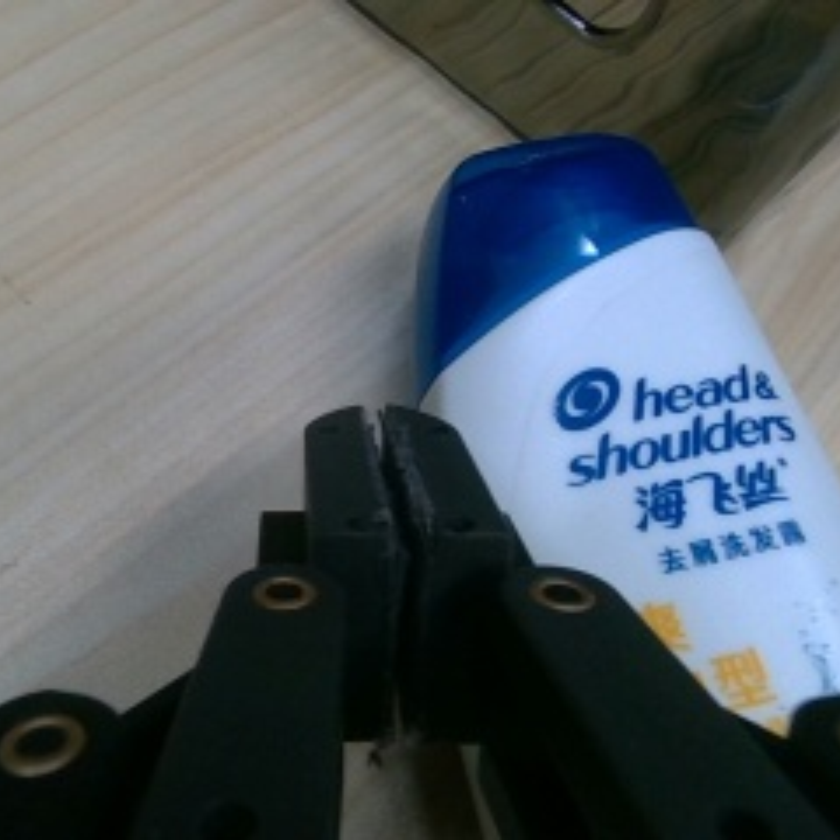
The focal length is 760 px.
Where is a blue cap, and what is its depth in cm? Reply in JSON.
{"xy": [547, 201], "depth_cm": 11.3}
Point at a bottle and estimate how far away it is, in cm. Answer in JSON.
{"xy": [600, 372], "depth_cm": 10.2}
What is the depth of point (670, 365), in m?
0.101
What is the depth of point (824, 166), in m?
0.170
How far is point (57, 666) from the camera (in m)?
0.114
